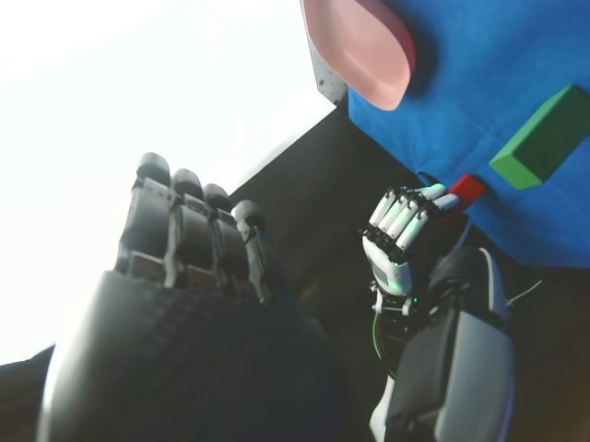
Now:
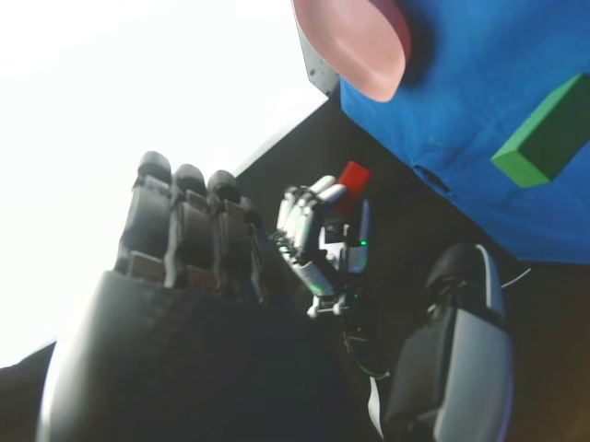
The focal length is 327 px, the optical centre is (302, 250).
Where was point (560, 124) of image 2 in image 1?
[552, 130]
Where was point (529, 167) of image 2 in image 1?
[524, 169]
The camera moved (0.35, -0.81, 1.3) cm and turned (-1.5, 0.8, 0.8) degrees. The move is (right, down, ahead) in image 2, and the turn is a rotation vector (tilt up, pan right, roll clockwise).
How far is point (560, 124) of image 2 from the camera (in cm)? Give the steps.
In image 1: (552, 130)
Lens distortion: too large to triangulate
Depth ≈ 14.8 cm
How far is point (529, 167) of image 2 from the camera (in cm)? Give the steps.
In image 1: (524, 169)
Lens distortion: too large to triangulate
Depth ≈ 15.1 cm
